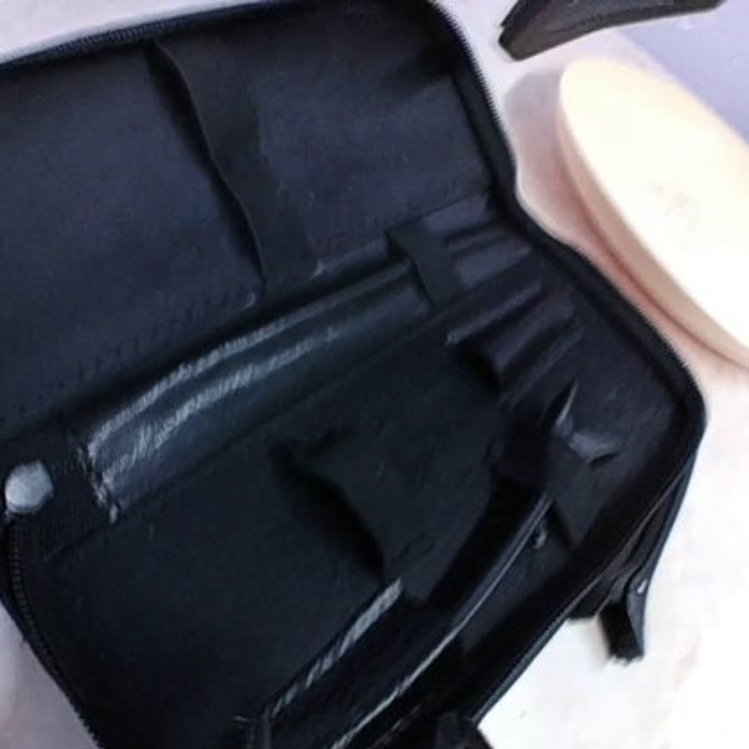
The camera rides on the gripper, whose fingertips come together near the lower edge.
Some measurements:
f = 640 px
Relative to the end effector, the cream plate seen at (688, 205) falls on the right.
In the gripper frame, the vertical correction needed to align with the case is 1.6 centimeters up.
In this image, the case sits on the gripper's left.
